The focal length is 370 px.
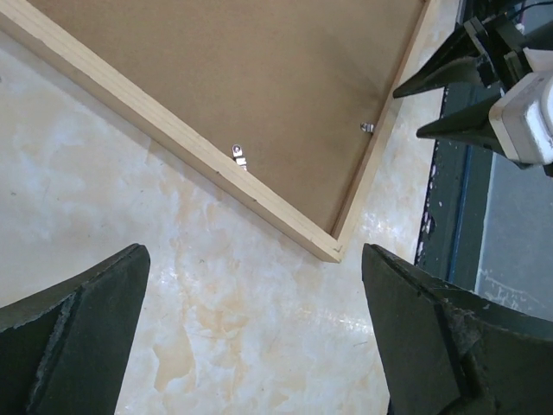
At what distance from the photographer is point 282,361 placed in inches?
11.98

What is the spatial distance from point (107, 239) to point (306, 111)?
191 millimetres

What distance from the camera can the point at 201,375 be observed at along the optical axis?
26.2cm

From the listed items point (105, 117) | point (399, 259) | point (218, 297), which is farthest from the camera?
point (218, 297)

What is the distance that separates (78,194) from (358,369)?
289mm

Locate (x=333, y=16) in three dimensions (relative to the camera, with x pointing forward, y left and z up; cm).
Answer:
(35.4, -5.3, 18.0)

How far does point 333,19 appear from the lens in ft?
1.162

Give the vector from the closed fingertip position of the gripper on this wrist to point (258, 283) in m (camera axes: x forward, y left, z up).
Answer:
(0.145, 0.006, -0.040)

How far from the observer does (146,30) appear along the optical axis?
245mm

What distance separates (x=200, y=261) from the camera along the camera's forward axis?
0.266 meters

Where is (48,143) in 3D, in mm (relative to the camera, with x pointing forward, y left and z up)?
(212, 135, 38)

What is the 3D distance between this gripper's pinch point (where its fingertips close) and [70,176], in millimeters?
140

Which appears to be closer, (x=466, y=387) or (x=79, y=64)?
(x=466, y=387)

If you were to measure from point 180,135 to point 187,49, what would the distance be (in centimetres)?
6.7

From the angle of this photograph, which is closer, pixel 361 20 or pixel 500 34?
pixel 500 34

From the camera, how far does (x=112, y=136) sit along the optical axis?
0.234 meters

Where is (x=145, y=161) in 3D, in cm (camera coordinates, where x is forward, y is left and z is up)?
(24.6, 8.8, 3.1)

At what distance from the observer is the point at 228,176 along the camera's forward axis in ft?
0.864

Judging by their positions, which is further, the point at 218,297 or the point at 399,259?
the point at 218,297

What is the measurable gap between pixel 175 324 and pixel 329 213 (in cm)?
15.8

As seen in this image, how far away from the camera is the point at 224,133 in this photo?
0.900 feet

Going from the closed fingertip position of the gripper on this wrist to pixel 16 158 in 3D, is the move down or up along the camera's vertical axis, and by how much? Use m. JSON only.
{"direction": "up", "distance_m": 0.047}

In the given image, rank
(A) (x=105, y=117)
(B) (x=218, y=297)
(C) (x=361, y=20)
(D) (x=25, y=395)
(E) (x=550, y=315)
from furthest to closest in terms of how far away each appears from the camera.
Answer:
(E) (x=550, y=315), (C) (x=361, y=20), (B) (x=218, y=297), (A) (x=105, y=117), (D) (x=25, y=395)

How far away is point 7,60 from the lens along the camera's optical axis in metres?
0.201

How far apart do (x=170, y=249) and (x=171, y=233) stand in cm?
1.1

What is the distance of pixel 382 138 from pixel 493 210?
24.7 cm

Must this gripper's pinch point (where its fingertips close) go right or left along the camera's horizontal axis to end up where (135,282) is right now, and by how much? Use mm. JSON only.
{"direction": "left", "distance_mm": 42}
